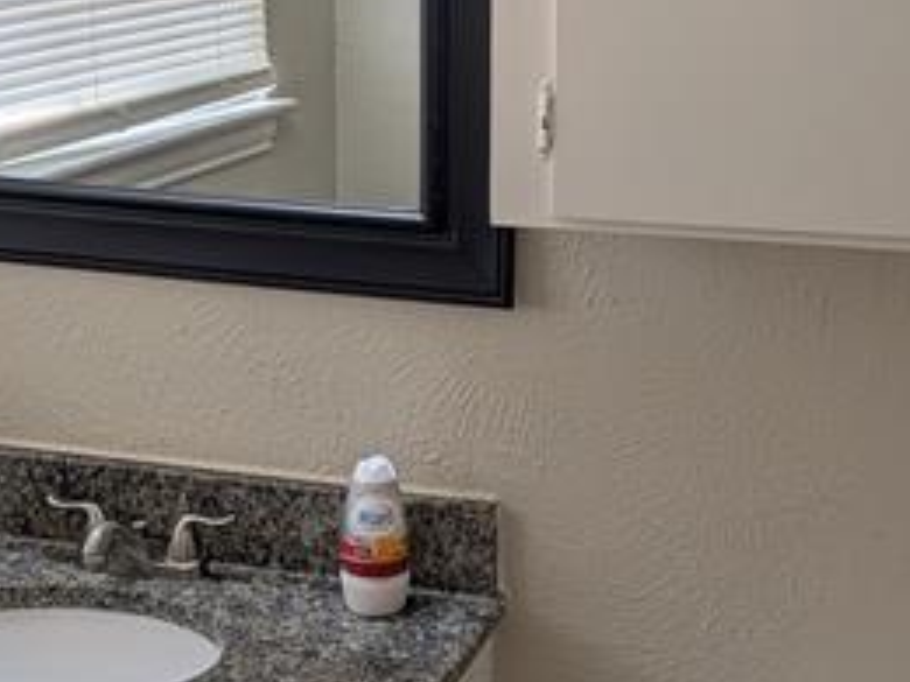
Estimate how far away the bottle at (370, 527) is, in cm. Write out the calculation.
Edge pixels: (374, 454), (374, 619)
Real size: about 16.9 cm
Size in pixels = 619 - 454 = 165 px
Focal length: about 1870 px
Distance from the camera = focal length * real size / size in pixels = 1870 * 16.9 / 165 = 191.5 cm
